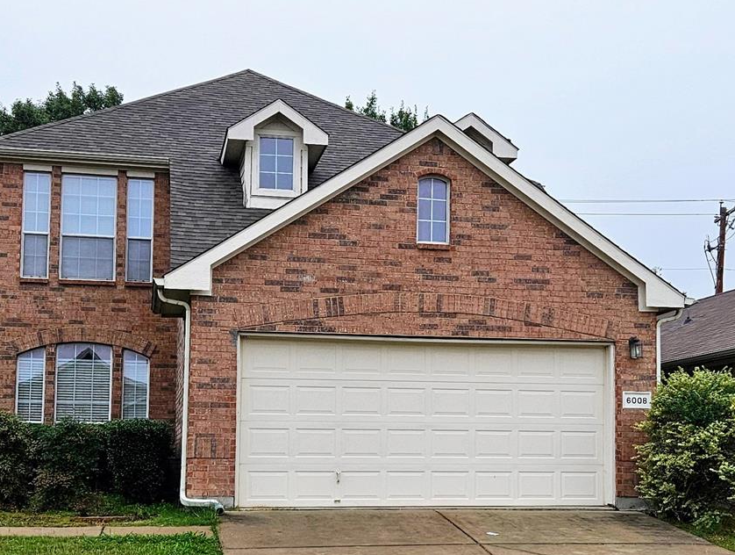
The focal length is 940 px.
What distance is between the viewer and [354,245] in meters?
13.4

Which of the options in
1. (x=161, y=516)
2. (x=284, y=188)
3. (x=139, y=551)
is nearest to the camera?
(x=139, y=551)

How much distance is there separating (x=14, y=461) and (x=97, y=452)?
3.78 ft

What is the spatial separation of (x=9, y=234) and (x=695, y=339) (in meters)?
13.1

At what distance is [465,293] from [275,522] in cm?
426

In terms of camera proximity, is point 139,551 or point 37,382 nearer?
point 139,551

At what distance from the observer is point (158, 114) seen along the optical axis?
61.6 feet

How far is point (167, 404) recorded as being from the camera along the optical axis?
16780 mm

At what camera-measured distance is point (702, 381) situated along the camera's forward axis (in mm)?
13002

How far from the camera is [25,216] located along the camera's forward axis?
16.7m

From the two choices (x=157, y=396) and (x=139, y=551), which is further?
(x=157, y=396)

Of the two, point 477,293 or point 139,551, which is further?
point 477,293

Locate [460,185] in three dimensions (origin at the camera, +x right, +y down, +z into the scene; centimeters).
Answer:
(135, -134, 1385)

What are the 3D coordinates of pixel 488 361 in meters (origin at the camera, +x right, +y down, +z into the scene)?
(1.77, 1.22, 13.74)

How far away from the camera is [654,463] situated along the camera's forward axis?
510 inches

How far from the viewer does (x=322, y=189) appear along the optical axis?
13.2 metres

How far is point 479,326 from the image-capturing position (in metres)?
13.6

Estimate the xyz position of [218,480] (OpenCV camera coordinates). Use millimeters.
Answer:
(-1979, 2703, 12465)

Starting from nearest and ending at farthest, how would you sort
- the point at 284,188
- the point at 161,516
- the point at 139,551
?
the point at 139,551, the point at 161,516, the point at 284,188

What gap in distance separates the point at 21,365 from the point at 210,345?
17.7 ft

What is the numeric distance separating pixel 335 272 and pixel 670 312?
5.07 meters

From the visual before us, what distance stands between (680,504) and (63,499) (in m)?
8.47

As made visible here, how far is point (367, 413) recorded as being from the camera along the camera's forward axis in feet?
43.5
